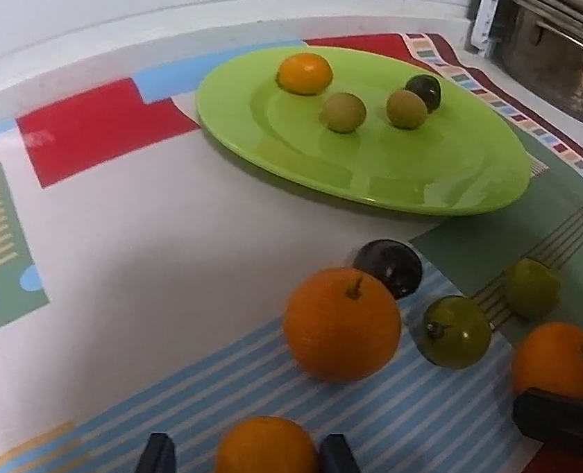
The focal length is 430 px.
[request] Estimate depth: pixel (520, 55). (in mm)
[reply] 436
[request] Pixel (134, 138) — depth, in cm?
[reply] 24.8
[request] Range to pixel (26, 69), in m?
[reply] 0.237
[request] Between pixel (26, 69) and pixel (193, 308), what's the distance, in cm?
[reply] 21.7
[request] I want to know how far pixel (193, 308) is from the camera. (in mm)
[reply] 162
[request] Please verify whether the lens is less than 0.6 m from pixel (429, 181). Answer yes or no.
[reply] Yes
